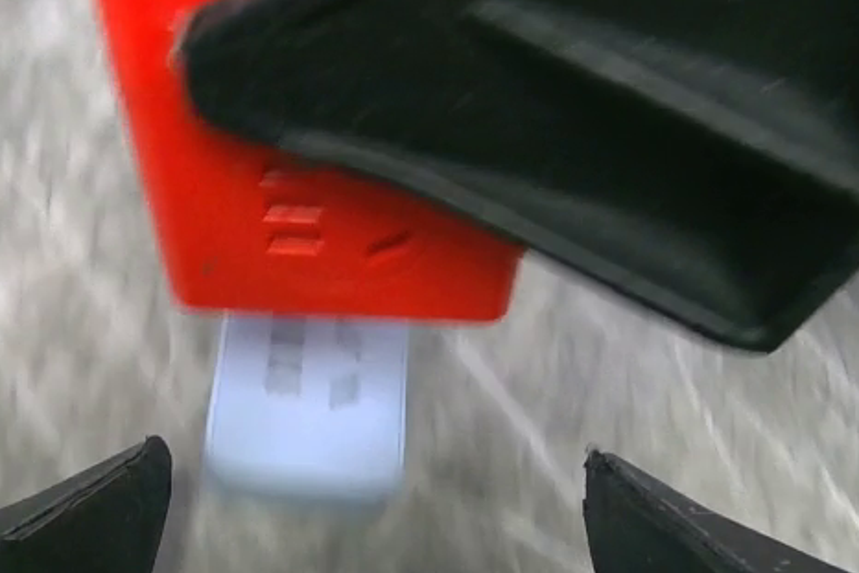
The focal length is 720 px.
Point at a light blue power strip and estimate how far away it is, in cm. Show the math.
Location: (305, 428)
Edges: (211, 405), (404, 415)
Apparent size = √((404 − 211)² + (415 − 405)²) = 193 px
True size ≈ 4.3 cm
Depth = focal length × true size ÷ apparent size = 720 × 4.3 ÷ 193 = 16.0 cm
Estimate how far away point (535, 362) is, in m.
0.22
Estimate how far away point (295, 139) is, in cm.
8.5
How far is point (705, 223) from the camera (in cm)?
8.9
